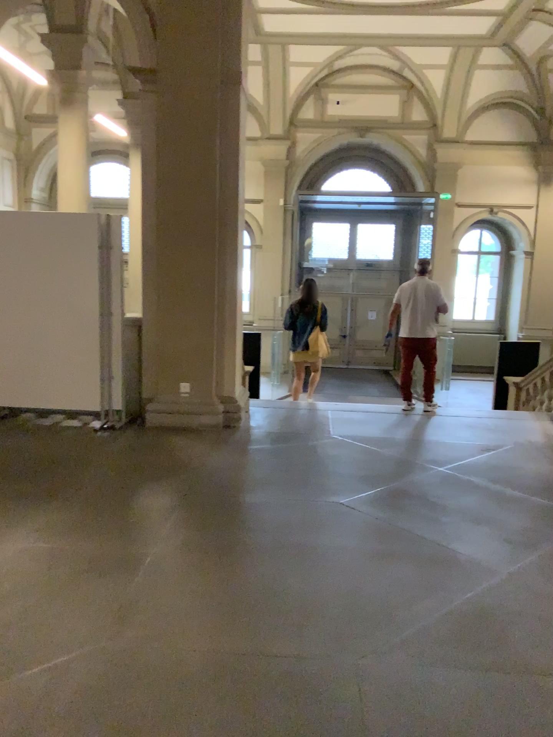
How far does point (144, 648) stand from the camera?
7.96 ft

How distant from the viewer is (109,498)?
12.9 ft

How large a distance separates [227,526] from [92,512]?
2.75 ft

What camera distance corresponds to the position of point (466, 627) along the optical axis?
2635 mm

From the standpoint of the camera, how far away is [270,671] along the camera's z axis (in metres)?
2.31

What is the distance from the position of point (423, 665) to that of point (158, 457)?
2886 mm

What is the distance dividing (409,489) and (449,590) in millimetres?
1354

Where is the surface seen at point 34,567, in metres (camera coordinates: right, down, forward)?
(-1.20, 0.99, 3.03)

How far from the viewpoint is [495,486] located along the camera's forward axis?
4.34m

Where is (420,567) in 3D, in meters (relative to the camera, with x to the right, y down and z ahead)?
(0.73, 1.03, 3.15)

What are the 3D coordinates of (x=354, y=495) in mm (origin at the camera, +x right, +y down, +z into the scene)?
(518, 872, 4145)

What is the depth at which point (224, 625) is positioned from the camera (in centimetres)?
260

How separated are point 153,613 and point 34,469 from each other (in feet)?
6.90

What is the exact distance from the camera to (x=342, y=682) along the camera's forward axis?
2.25 m

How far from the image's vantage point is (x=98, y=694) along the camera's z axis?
2.16m

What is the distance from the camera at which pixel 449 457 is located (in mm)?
4988
